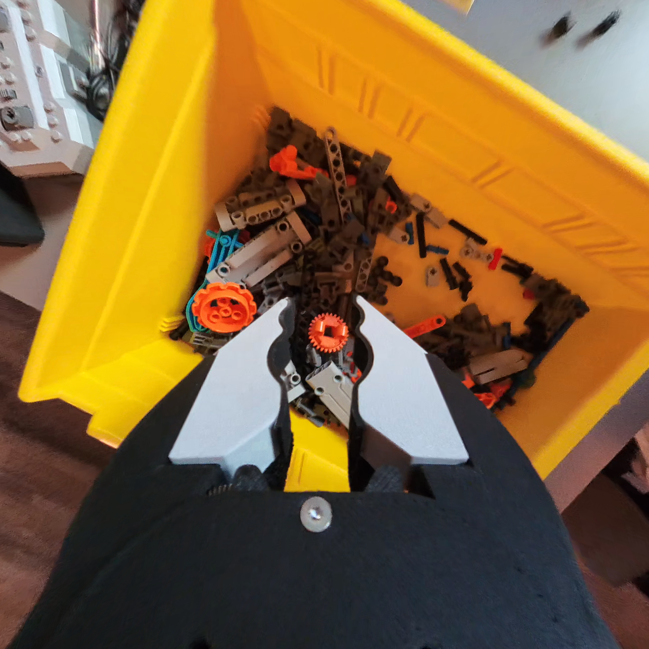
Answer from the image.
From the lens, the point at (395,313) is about 8.3 in away.
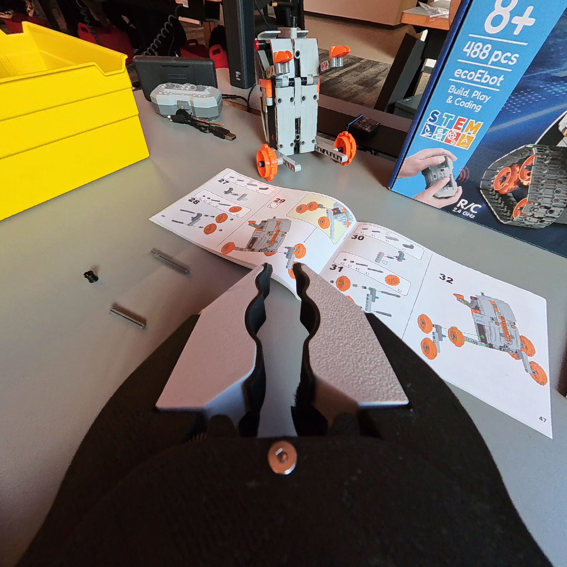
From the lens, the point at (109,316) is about 7.5 in away.
